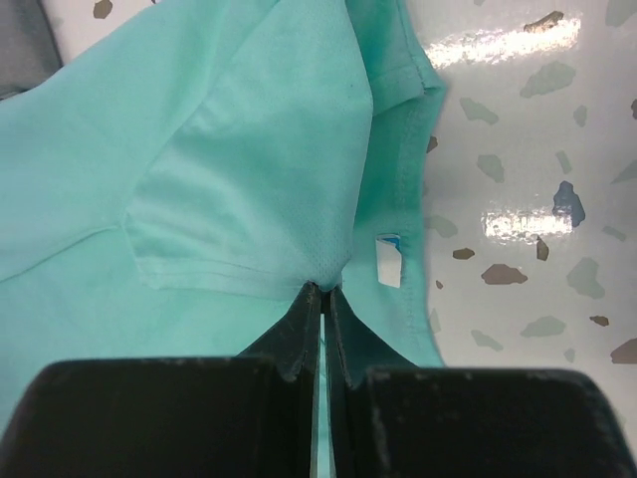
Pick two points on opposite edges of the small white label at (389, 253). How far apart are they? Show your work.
True size ≈ 2.9 cm
Opposite edges: (389, 234), (389, 285)
Size in the image = 285 - 234 = 51 px
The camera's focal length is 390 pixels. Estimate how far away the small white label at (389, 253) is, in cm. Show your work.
Depth = focal length * true size / size in the image = 390 * 2.9 / 51 = 22.2 cm
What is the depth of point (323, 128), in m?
0.17
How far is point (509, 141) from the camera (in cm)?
17.5
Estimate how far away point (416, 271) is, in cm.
20.8
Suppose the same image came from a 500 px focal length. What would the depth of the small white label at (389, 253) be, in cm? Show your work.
Depth = focal length * true size / size in the image = 500 * 2.9 / 51 = 28.4 cm
